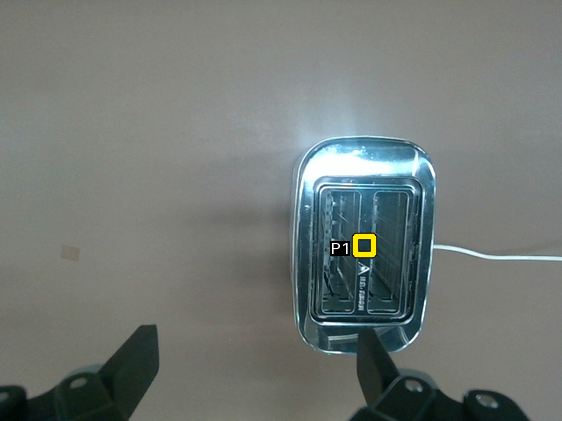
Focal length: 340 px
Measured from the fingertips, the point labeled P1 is 24.1 cm away.
